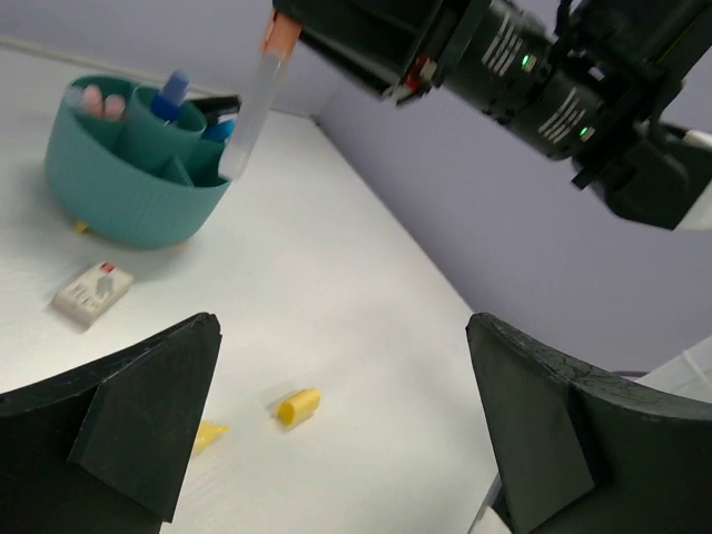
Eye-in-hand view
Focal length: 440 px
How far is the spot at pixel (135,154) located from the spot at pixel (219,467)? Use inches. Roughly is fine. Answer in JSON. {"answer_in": 10}
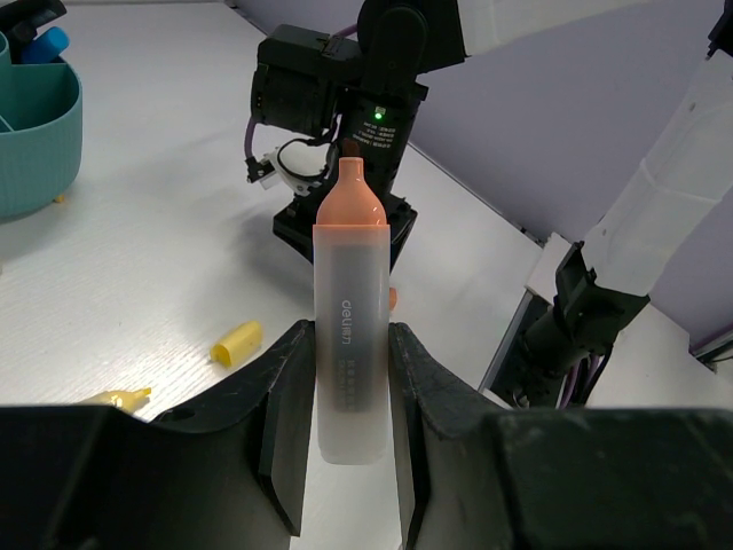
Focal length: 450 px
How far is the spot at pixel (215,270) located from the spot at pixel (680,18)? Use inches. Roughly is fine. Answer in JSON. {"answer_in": 25}
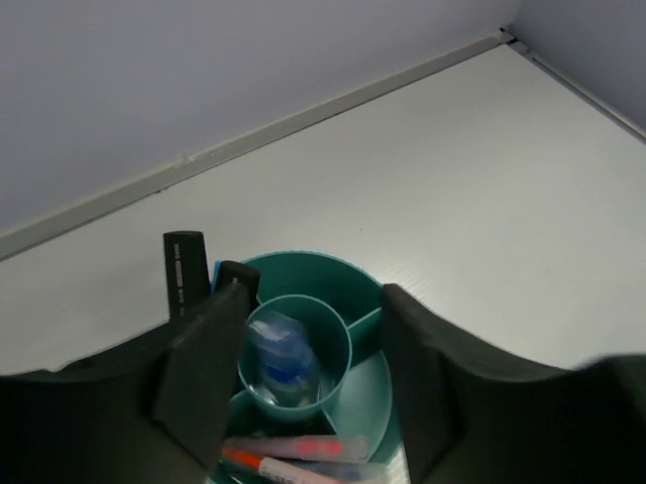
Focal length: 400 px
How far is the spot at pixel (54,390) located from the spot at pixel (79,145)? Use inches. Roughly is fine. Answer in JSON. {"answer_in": 15}
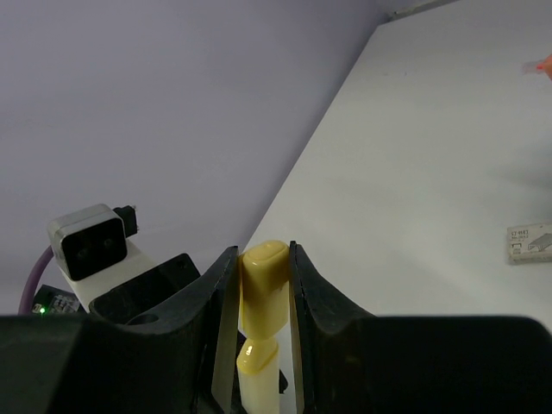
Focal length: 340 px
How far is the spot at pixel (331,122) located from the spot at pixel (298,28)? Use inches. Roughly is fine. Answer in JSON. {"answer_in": 8}
